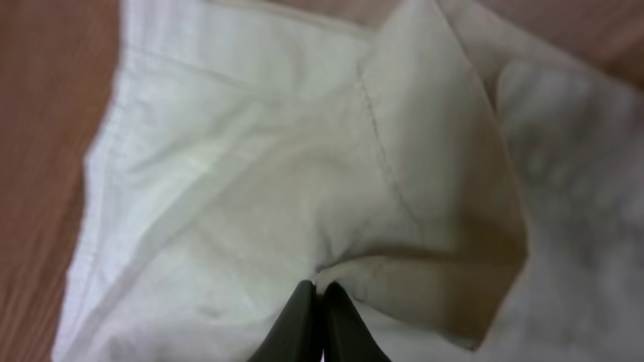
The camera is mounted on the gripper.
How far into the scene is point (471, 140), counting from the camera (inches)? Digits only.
4.2
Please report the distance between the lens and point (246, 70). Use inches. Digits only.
5.2
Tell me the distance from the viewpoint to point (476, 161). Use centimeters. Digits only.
10.8
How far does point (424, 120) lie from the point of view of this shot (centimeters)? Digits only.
11.2
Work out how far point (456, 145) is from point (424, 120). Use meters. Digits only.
0.014
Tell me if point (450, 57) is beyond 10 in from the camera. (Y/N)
N.
